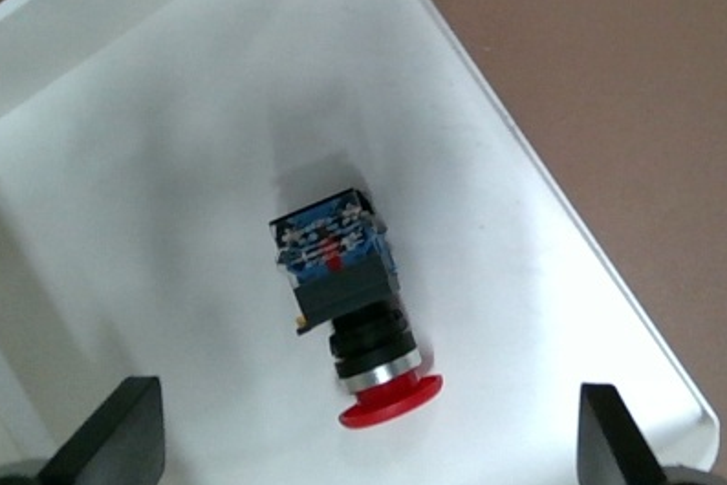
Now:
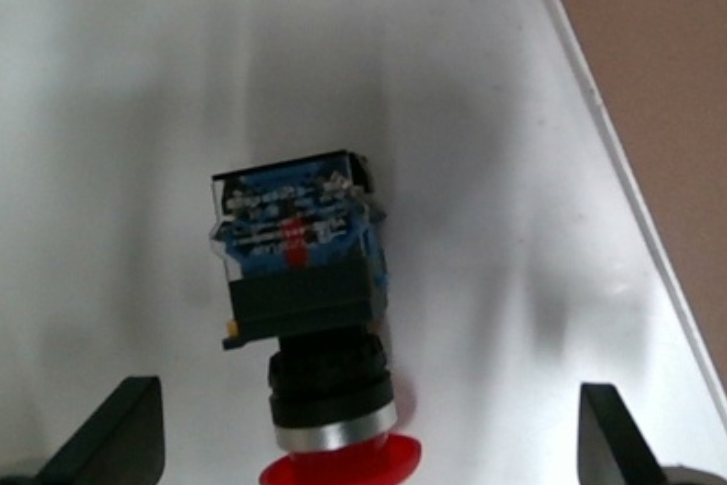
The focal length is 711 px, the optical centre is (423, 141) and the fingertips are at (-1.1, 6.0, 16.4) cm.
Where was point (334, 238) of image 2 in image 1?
[356, 246]
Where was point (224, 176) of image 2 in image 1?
[276, 221]
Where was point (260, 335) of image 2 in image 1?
[320, 320]
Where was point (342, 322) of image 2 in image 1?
[372, 299]
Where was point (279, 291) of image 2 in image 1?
[327, 289]
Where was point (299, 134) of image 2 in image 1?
[315, 183]
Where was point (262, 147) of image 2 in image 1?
[292, 196]
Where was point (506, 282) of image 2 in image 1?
[478, 256]
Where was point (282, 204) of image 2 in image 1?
[319, 231]
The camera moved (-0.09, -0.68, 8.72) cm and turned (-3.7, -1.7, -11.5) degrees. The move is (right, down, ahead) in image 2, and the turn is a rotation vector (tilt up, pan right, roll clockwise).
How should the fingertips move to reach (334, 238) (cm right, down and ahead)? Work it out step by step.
Same point in image 1: (356, 246)
Lens distortion: small
Without the rotation = (356, 246) rotated by (3.7, 1.7, 11.5) degrees = (363, 186)
Parallax in y = 186 - 238 = -52 px
Pixels from centre = 186 - 141 = 45 px
Depth = (focal length * move down - pixels from centre * move ahead) / parallax = (711 * (-0.68) - 45 * 8.72) / (-52) = (-483.48 - 392.4) / (-52) = -875.88 / (-52) = 16.8 cm
Right of the camera = (x - centre x) * depth / focal length = (334 - 423) * 16.8 / 711 = -2.1 cm
Down from the camera = (y - centre y) * depth / focal length = (238 - 141) * 16.8 / 711 = 2.3 cm
From the fingertips = (right, down, depth) - fingertips = (-2.1, 2.3, 16.8) - (-1.1, 6.0, 16.4) = (-1.0, -3.7, 0.4) cm
Would the fingertips close on that exact spot? no
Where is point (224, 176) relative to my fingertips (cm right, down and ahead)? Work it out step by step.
Same point in image 1: (276, 221)
Lens distortion: small
Without the rotation = (276, 221) rotated by (3.7, 1.7, 11.5) degrees = (290, 146)
Parallax in x = 290 - 224 = 66 px
Pixels from centre = 290 - 423 = -133 px
Depth = (focal length * move right - pixels from centre * move ahead) / parallax = (711 * (-0.09) - (-133) * 8.72) / 66 = (-63.99 - (-1159.76)) / 66 = 1095.77 / 66 = 16.6 cm
Right of the camera = (x - centre x) * depth / focal length = (224 - 423) * 16.6 / 711 = -4.6 cm
Down from the camera = (y - centre y) * depth / focal length = (176 - 141) * 16.6 / 711 = 0.8 cm
From the fingertips = (right, down, depth) - fingertips = (-4.6, 0.8, 16.6) - (-1.1, 6.0, 16.4) = (-3.5, -5.2, 0.2) cm
Would the fingertips close on that exact spot? no
